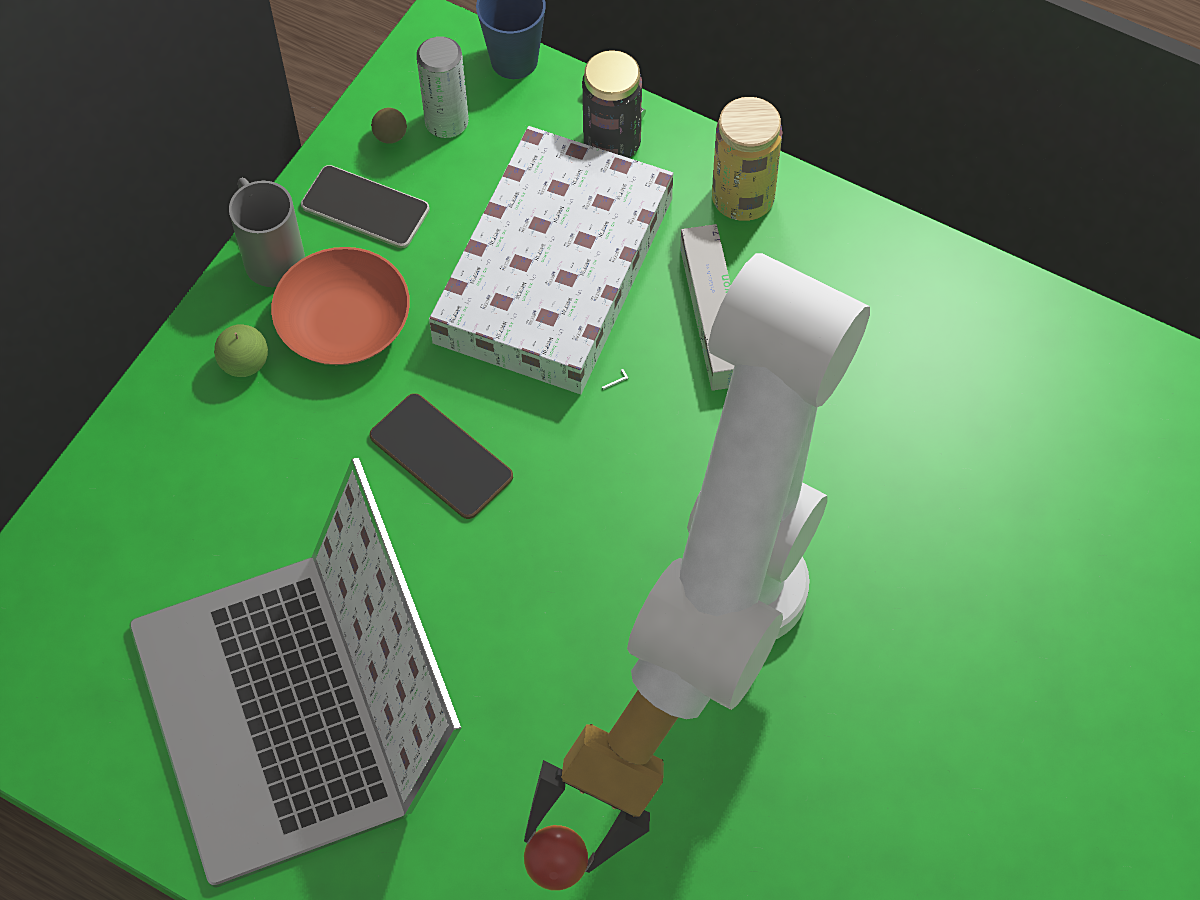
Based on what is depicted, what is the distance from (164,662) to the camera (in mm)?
2228

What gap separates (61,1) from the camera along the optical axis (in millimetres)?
2463

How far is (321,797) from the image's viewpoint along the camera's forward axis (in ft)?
7.073

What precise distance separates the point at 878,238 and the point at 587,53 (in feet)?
2.302

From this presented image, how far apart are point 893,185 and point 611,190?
1.908 ft

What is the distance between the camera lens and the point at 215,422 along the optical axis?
2379 millimetres

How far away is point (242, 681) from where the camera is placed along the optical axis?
2.217 metres

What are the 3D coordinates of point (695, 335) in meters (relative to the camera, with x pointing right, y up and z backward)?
(0.110, 0.131, -2.429)

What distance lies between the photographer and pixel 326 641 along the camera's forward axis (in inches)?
88.09

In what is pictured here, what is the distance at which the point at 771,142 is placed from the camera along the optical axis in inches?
93.75

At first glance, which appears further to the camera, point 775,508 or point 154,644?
point 154,644

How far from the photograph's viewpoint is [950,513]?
7.606ft

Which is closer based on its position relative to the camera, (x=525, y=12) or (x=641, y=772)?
(x=641, y=772)

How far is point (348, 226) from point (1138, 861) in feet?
3.736

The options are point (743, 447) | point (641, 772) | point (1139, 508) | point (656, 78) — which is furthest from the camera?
point (656, 78)

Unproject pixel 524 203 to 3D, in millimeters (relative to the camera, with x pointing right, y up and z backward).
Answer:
(-87, 285, -2450)

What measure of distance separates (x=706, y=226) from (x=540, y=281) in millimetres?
209
